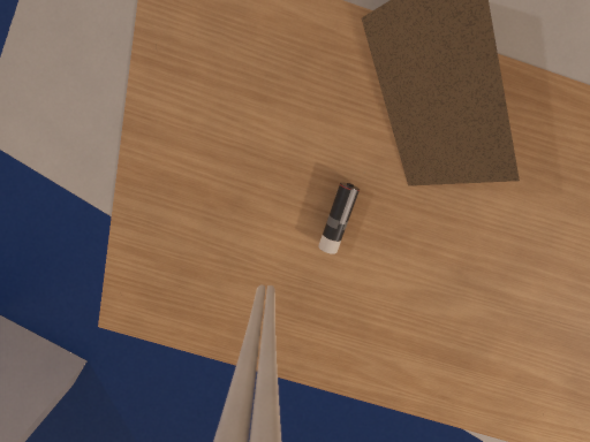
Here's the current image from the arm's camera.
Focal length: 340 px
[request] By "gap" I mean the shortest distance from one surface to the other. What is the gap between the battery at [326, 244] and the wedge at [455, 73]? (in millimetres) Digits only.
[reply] 33
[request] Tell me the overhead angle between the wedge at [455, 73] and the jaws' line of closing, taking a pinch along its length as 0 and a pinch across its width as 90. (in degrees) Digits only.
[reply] 68
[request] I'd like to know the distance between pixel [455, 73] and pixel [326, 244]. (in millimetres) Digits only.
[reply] 129
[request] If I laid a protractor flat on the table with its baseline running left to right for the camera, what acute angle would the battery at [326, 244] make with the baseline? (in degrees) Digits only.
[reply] 74
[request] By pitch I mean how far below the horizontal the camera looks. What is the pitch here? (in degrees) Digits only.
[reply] 70
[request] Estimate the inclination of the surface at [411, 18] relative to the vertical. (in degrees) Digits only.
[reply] 41
